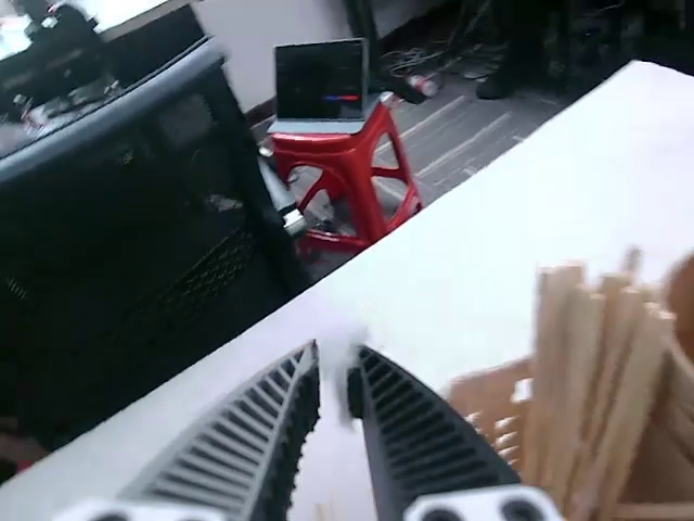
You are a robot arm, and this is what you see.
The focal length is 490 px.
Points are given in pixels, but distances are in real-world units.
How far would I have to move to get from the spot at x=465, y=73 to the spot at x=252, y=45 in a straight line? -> 88.4 centimeters.
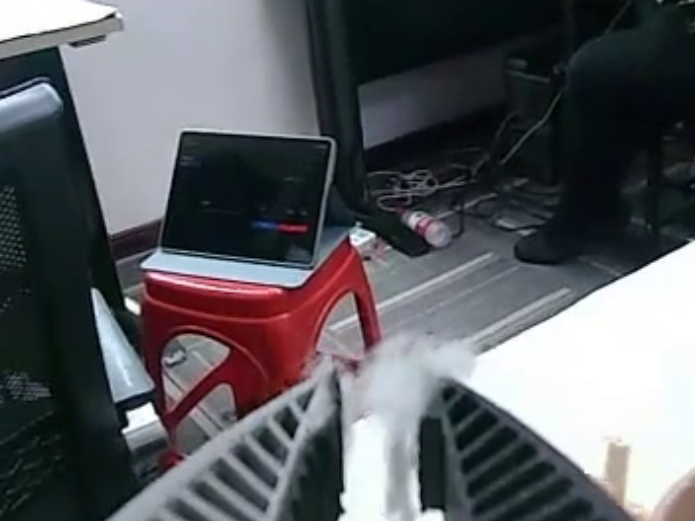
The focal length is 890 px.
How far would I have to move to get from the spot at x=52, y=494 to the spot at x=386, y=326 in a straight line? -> 124.0 centimeters.
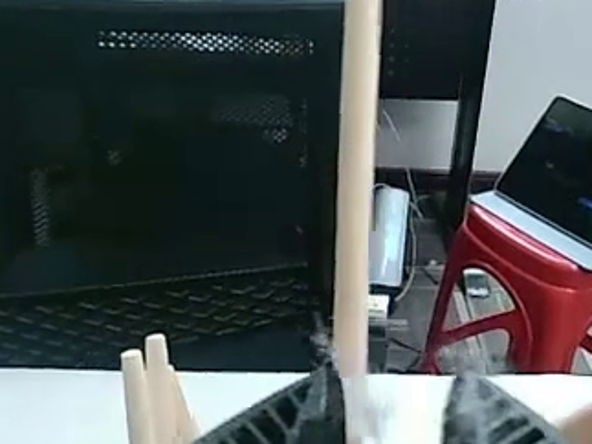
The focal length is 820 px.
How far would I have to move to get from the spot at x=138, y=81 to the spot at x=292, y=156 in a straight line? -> 12.4 centimeters.
